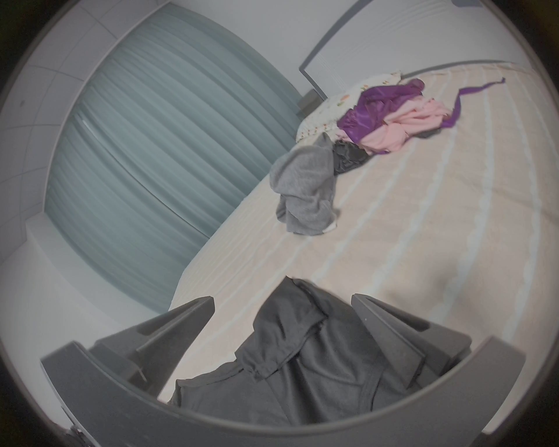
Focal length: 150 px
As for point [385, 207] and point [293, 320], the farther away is point [385, 207].
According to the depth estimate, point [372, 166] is 28.1 centimetres from the camera.
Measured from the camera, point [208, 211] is 141.1 centimetres away.
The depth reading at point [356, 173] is 30.9 centimetres.
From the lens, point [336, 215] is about 26.9 centimetres away.
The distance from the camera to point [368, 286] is 15.1 centimetres.
